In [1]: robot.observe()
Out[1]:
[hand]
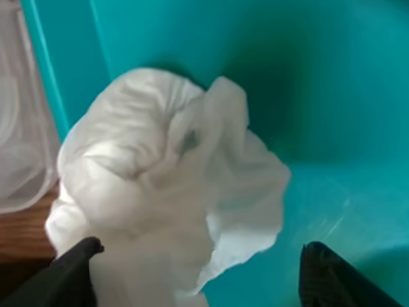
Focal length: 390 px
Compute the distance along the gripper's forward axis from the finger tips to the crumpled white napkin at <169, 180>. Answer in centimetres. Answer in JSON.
{"value_cm": 1.6}
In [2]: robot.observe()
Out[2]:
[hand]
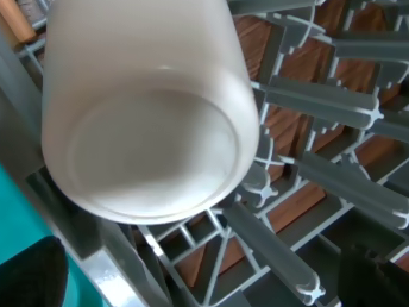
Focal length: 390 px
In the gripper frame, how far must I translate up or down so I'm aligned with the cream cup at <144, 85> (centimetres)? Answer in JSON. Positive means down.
{"down_cm": -4.0}
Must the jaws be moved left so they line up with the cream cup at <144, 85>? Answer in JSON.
{"value": true}
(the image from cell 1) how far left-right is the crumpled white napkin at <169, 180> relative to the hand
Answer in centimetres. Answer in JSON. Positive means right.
{"right_cm": -0.9}
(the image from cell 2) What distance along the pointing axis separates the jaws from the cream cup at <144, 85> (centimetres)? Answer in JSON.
{"value_cm": 1.4}
